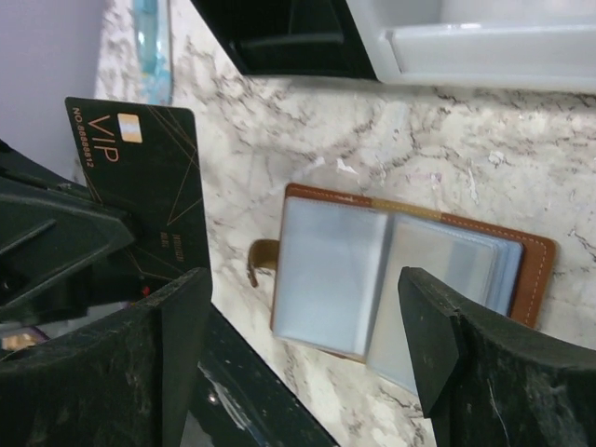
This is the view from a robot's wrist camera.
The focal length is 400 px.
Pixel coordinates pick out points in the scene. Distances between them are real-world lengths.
Any idea how far the point at [157, 21] is from the point at [200, 412]? Answer: 16.1 in
Figure out whether the point at [237, 237] or the point at [132, 30] is nearer the camera. Answer: the point at [237, 237]
Is the point at [157, 21] less than 34 in away from where the picture was taken? Reply YES or NO. Answer: YES
Report the depth value at the point at [200, 412]. Answer: 16.1 in
